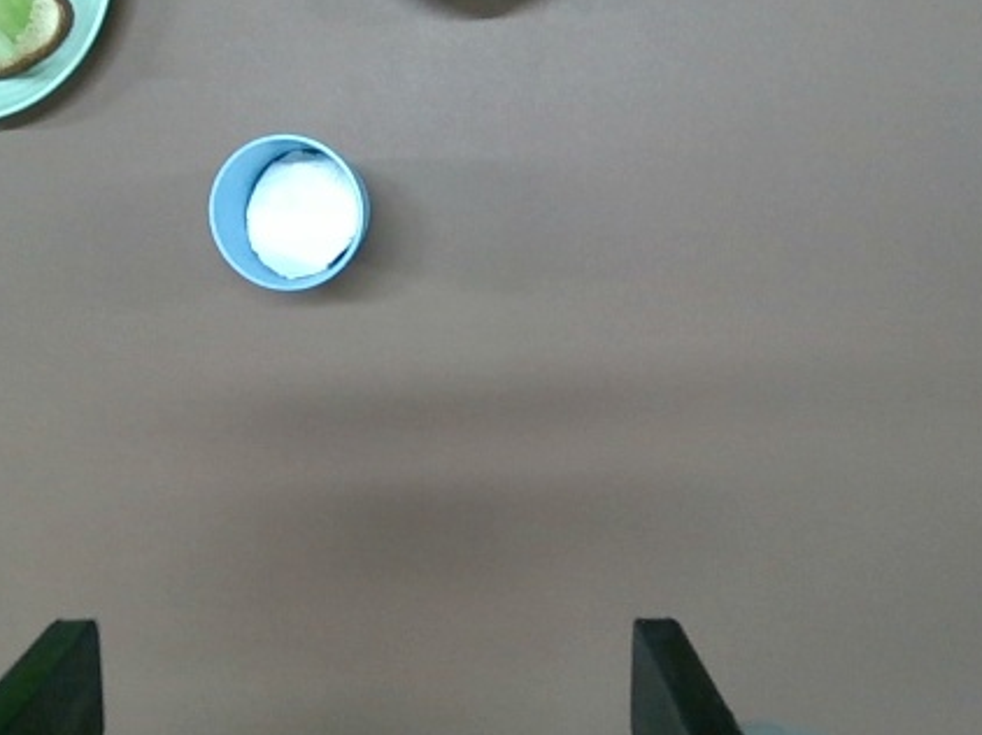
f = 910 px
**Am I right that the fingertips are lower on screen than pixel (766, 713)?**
No.

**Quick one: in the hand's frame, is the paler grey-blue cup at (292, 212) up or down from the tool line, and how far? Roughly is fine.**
Shift 8cm up.

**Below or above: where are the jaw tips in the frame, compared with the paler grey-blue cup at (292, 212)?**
In the frame, the jaw tips are below the paler grey-blue cup at (292, 212).

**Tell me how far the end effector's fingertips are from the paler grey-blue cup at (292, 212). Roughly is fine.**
42cm in a straight line.

